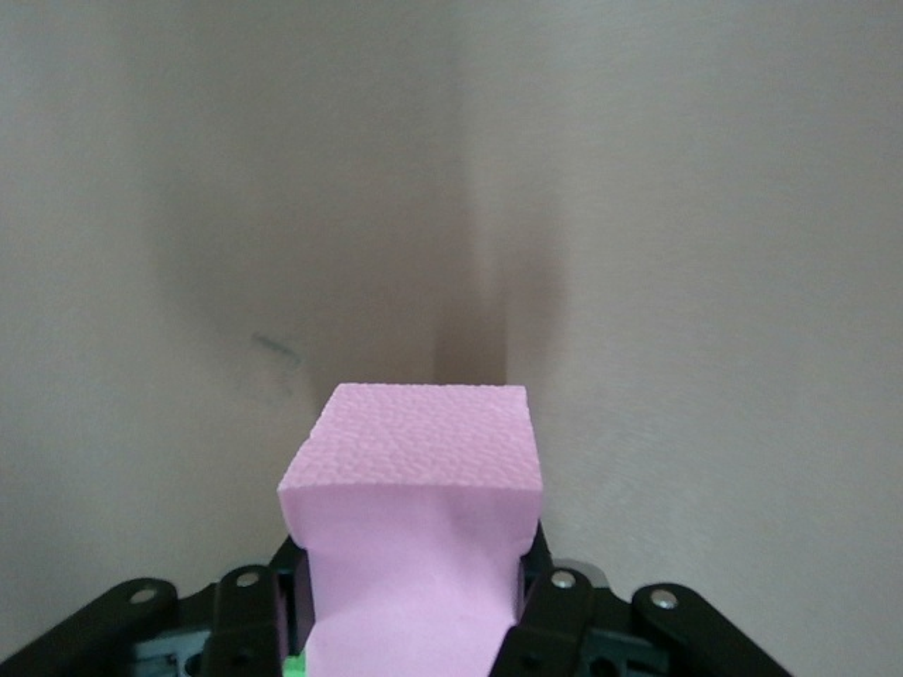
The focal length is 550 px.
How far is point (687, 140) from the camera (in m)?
0.174
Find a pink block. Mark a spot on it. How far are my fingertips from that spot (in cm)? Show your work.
Where the fingertips would meet: at (421, 551), depth ≈ 16.4 cm
Pink block: at (412, 487), depth ≈ 11.6 cm
Forward = object depth - fingertip depth = 11.6 - 16.4 = -4.8 cm
Right of the fingertips ≈ 0.1 cm
Down from the fingertips ≈ -3.2 cm
Straight-line distance = √(forward² + right² + down²) = √((-4.8)² + 0.1² + (-3.2)²) = 5.8 cm
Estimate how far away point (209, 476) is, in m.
0.214
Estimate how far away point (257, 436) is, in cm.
20.9
